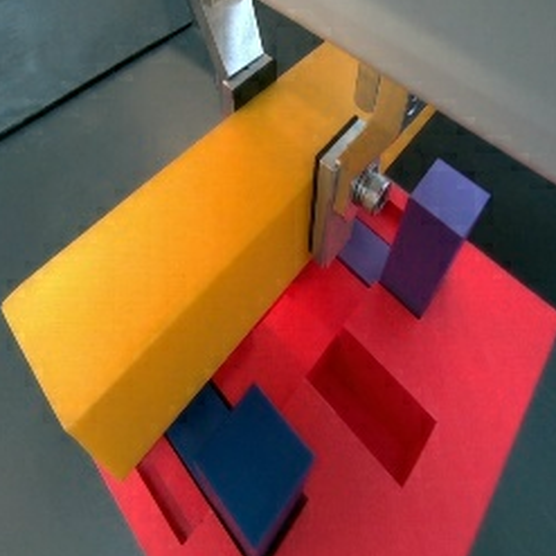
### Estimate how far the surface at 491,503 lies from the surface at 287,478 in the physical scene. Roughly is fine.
17 centimetres

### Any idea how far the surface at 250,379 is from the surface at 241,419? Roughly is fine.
7 centimetres

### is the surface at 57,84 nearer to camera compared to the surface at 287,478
no

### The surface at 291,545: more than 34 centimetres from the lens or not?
no

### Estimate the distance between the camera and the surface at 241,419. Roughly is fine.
13 centimetres

